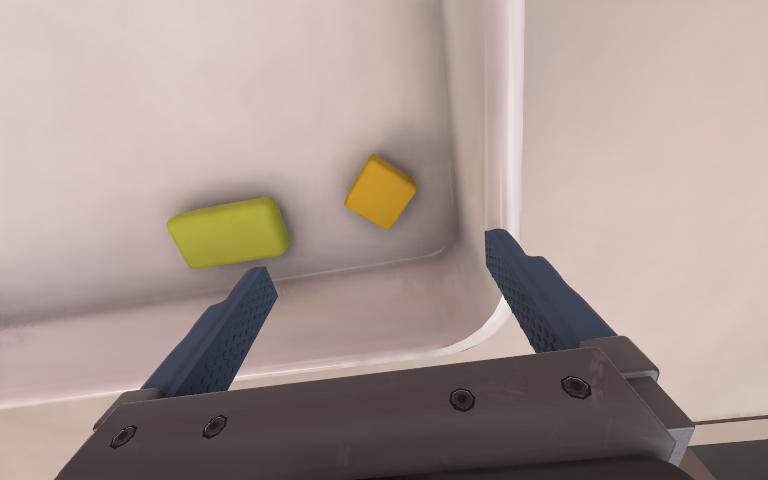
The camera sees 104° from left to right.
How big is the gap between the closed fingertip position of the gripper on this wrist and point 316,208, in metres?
0.140

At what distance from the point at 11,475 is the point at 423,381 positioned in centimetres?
88.8

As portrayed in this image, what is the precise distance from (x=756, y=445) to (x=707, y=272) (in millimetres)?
2448

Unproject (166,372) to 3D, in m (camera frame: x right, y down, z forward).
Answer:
(-0.070, 0.043, 0.096)

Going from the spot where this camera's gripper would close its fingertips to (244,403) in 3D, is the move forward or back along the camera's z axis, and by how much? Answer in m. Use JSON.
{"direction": "back", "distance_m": 0.089}

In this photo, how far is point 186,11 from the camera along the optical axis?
0.211m

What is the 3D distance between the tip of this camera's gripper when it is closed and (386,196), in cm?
9.6

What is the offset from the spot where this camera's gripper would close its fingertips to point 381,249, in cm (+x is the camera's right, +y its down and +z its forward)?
(0.2, -0.4, 13.8)

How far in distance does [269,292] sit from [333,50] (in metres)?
0.180

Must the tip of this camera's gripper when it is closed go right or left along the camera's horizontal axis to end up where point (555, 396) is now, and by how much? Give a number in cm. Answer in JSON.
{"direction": "right", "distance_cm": 3.6}

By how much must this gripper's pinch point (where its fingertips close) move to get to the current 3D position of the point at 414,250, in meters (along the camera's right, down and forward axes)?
(0.034, -0.003, 0.138)

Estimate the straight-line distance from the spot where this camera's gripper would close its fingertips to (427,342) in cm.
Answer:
8.0

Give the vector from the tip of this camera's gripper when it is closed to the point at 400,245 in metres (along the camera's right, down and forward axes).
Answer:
(0.021, -0.008, 0.136)

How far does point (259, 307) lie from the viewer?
0.462ft

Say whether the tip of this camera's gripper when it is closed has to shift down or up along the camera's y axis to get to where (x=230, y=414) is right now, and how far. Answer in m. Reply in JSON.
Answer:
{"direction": "down", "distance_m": 0.024}

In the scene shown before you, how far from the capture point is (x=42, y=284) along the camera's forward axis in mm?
317

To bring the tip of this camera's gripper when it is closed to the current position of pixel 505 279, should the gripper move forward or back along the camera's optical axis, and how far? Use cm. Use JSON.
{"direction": "back", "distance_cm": 3.4}

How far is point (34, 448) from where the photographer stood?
484 millimetres

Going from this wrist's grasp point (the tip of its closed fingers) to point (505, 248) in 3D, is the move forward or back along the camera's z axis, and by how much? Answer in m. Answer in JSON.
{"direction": "back", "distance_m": 0.028}

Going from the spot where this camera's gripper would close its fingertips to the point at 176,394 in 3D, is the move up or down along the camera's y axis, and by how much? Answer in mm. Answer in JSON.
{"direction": "down", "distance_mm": 33}
